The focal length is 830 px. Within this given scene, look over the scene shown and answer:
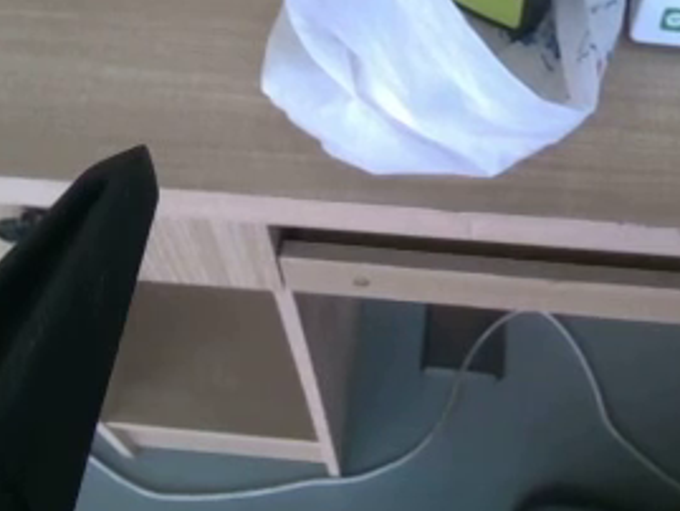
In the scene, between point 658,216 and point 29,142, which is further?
point 29,142

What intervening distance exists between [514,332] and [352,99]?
31.94 inches

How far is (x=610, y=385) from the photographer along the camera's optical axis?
1.11 m

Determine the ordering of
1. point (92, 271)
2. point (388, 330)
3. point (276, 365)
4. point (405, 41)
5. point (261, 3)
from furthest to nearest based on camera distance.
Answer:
point (388, 330), point (276, 365), point (261, 3), point (405, 41), point (92, 271)

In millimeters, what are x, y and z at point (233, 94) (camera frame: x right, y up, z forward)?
(-62, 94, 489)

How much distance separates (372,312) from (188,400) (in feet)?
1.00

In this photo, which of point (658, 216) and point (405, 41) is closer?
point (405, 41)

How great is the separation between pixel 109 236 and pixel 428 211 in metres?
0.34

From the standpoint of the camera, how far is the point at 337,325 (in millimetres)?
884

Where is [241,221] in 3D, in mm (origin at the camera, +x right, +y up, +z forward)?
(-54, 19, 468)

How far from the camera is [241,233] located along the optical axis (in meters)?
0.52

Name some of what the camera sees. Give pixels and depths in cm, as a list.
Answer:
- bag (393, 36): 37.6 cm

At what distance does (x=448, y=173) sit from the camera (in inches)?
17.00

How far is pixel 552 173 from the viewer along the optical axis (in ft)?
1.48

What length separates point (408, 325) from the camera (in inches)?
46.25

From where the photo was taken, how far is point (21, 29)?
1.714ft

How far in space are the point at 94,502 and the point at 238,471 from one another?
7.21 inches

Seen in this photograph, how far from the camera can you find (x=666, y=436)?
1.07m
